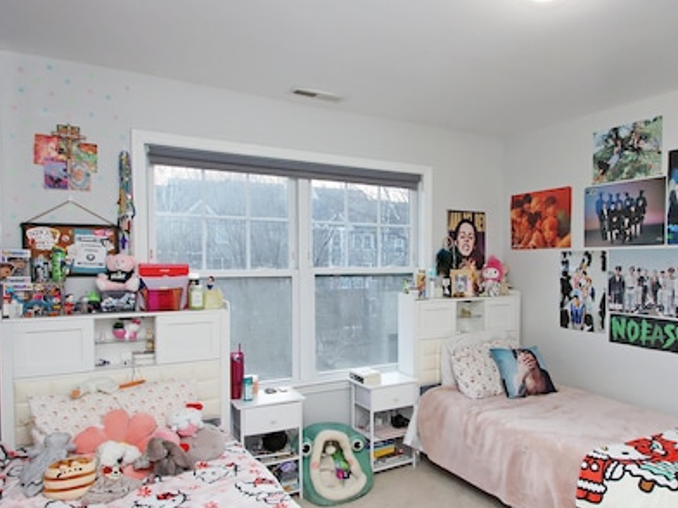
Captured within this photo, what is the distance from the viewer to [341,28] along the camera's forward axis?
235cm

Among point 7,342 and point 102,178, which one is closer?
point 7,342

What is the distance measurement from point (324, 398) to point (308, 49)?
227 cm

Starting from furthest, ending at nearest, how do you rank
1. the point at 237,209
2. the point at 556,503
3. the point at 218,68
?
the point at 237,209 > the point at 218,68 > the point at 556,503

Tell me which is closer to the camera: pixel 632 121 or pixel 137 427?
pixel 137 427

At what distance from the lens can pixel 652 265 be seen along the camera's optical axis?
308cm

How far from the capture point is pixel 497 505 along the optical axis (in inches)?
115

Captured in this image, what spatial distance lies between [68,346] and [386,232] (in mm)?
2206

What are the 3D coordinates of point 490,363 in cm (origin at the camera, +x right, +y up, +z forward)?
(109, -79, 349)

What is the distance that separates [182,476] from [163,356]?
0.76m

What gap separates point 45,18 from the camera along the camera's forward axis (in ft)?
7.94

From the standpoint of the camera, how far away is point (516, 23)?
7.20ft

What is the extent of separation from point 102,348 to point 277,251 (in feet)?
3.95

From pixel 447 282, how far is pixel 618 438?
1696mm

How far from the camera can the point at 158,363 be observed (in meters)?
2.82

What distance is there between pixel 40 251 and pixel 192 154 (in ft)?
3.14

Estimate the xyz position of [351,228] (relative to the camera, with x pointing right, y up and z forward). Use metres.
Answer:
(0.11, 0.18, 3.79)

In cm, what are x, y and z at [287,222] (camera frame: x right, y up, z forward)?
(-33, 21, 358)

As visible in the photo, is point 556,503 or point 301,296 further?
point 301,296

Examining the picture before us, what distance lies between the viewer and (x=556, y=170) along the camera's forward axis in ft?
12.3

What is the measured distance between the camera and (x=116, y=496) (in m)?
2.06

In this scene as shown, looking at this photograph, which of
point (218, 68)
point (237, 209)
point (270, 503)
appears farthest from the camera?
point (237, 209)

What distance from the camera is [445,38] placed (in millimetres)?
2391
